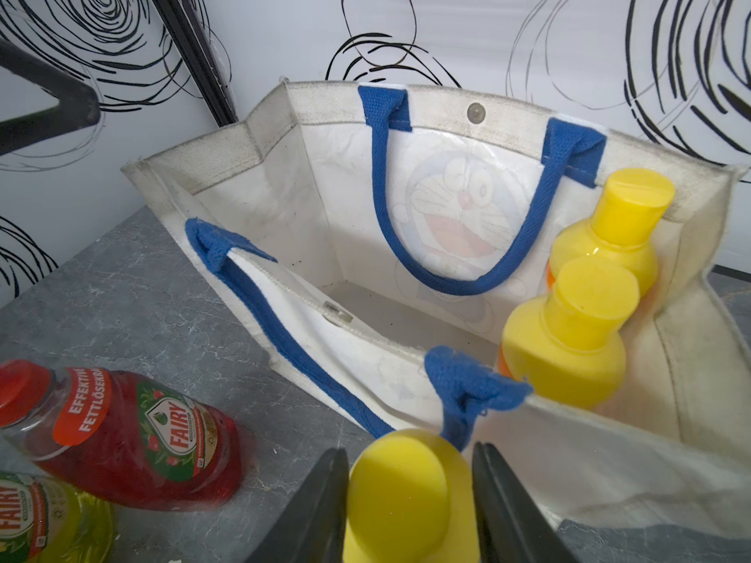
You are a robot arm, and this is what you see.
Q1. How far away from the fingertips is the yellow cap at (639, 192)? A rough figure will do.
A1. The gap is 14 centimetres.

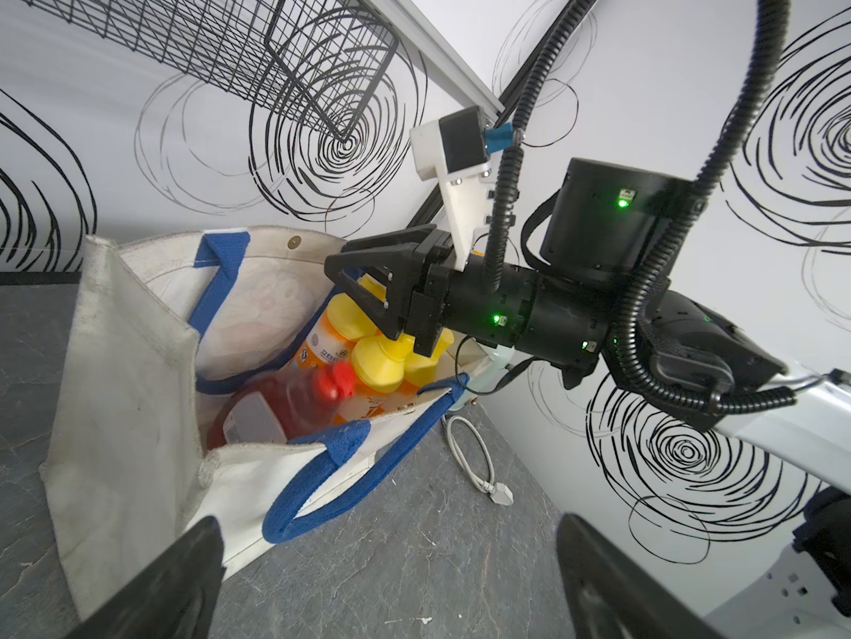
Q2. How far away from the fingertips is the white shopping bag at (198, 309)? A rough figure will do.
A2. The gap is 24 centimetres.

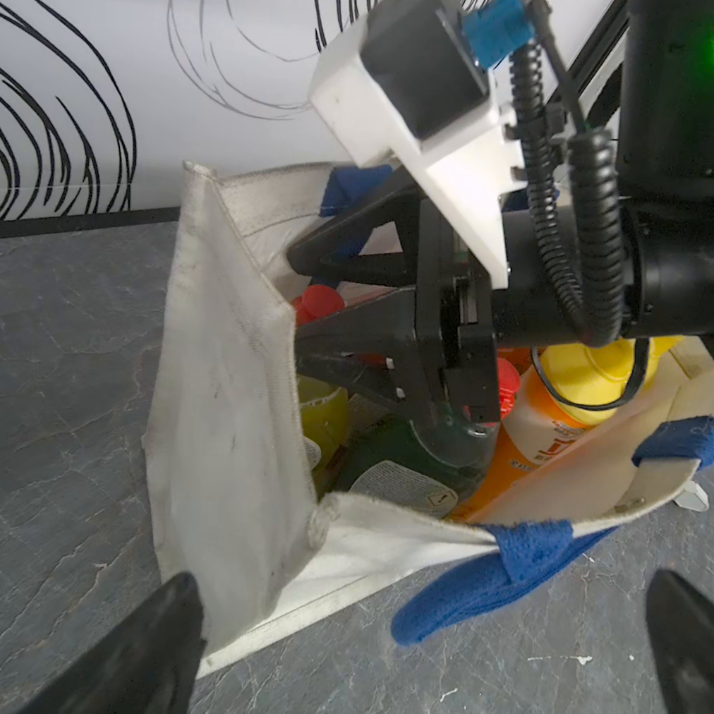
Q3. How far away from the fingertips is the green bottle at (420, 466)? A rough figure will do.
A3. The gap is 19 centimetres.

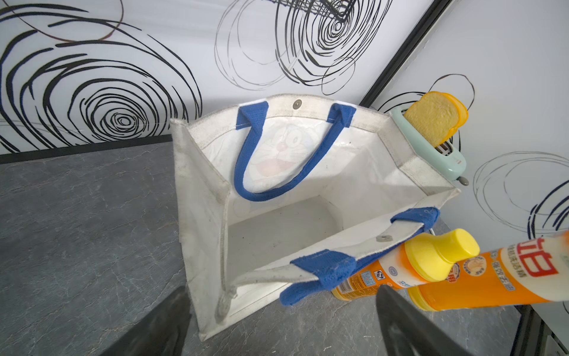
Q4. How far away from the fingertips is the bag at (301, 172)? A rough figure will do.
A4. The gap is 28 centimetres.

